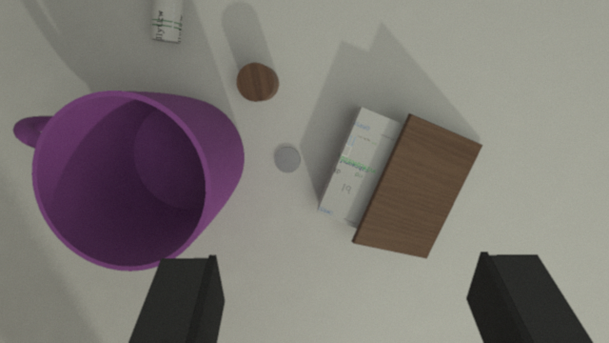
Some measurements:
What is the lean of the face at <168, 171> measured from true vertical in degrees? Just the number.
90

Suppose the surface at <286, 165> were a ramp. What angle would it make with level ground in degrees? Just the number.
0

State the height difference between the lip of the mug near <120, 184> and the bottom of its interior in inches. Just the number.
4

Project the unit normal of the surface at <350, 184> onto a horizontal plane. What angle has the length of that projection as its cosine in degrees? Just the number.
90

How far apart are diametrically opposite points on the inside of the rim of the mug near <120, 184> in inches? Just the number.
4

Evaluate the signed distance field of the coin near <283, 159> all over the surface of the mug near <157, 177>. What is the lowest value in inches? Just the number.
1

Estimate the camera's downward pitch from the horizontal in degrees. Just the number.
79

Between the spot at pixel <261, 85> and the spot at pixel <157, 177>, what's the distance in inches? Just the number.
4

